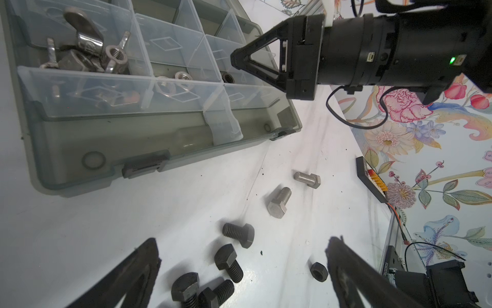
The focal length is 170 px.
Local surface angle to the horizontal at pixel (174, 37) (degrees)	89
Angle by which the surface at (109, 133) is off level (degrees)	2
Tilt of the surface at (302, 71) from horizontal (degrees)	83
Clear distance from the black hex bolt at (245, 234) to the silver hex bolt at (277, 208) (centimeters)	4.8
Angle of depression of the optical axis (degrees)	47
